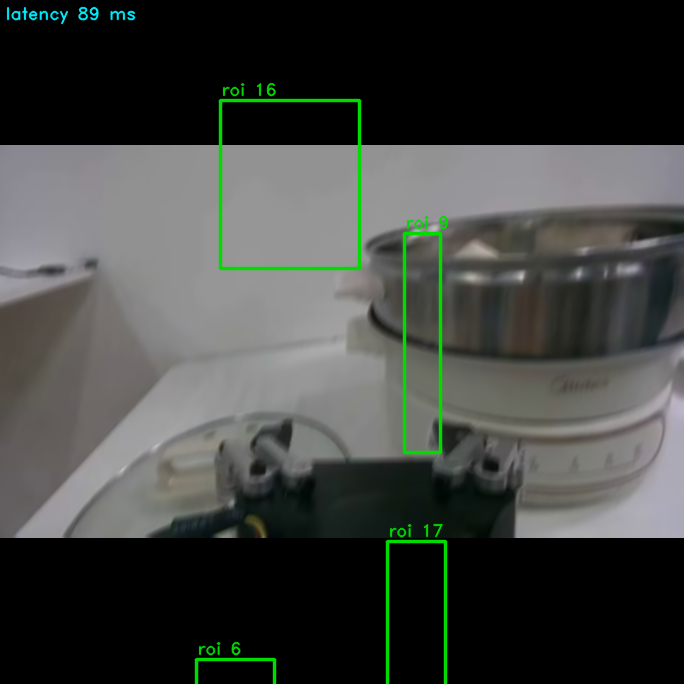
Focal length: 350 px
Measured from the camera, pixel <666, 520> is 28 cm away.
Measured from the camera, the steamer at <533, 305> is 23 cm away.
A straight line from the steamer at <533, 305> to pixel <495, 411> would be 9 cm long.
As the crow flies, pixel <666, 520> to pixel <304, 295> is 57 cm.
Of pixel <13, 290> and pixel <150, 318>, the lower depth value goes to pixel <13, 290>.
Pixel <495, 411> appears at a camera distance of 28 cm.
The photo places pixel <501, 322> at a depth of 24 cm.
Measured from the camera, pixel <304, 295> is 67 cm away.
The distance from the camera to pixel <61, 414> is 73 cm.
